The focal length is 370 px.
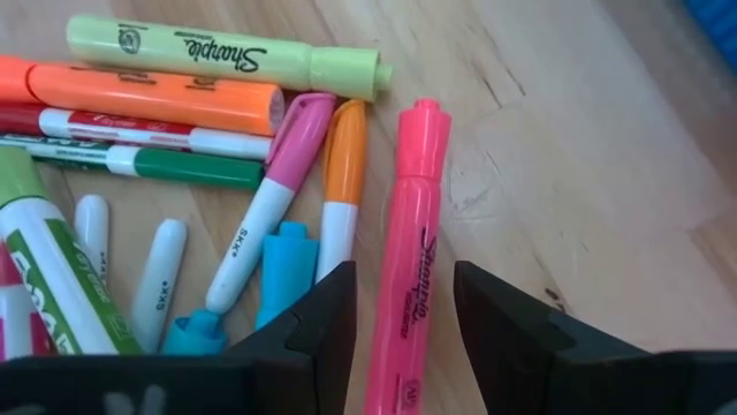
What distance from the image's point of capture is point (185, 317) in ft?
0.427

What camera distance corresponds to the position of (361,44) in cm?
14.9

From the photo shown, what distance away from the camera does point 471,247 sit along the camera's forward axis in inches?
5.33

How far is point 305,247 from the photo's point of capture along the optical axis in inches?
4.93

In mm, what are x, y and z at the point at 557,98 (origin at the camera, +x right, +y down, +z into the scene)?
(71, -42, 141)

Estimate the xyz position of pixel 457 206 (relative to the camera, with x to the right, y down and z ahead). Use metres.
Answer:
(0.032, -0.001, 0.138)

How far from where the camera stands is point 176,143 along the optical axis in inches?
5.43

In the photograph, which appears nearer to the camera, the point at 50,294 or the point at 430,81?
the point at 50,294

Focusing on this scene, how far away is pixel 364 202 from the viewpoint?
5.52 inches

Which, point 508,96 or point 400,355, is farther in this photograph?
point 508,96

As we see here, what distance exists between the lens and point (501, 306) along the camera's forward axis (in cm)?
7.5

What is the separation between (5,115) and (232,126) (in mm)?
91

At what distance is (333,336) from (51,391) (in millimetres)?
43

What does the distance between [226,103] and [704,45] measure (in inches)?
7.03

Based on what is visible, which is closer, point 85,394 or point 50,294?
point 85,394

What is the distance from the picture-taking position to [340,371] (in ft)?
0.259

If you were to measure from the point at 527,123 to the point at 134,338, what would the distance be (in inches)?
6.10

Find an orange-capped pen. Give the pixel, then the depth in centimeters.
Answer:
[341, 183], 13.0 centimeters
